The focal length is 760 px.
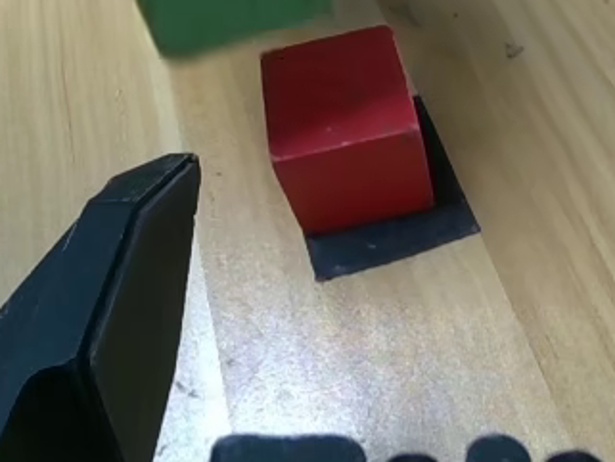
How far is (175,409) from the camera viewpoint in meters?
0.207

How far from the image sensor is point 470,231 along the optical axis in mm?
214

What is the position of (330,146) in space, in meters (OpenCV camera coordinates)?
(0.006, -0.022, 0.196)

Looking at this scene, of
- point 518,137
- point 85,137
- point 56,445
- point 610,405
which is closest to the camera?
point 56,445

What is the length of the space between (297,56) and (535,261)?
0.087 metres

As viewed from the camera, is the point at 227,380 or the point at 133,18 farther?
the point at 133,18

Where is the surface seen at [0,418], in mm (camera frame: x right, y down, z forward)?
(-29, 18, 75)

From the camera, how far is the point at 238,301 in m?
0.219

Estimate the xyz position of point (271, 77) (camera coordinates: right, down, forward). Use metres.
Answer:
(-0.010, -0.043, 0.210)

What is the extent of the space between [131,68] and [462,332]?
0.519ft

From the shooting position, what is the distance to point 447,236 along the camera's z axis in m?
0.215

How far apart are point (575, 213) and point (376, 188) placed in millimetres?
56

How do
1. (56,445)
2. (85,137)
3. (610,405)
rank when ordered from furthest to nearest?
(85,137) → (610,405) → (56,445)

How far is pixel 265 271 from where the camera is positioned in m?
0.222

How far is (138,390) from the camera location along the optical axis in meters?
0.096

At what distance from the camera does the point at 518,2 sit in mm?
256

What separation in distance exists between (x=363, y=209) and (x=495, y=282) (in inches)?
1.67

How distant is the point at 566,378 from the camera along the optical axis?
0.187 m

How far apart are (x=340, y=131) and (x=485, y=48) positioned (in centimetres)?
8.1

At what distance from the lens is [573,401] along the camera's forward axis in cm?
18.4

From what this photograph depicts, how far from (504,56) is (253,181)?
3.66 inches

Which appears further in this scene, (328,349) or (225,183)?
(225,183)

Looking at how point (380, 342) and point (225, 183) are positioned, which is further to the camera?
point (225, 183)
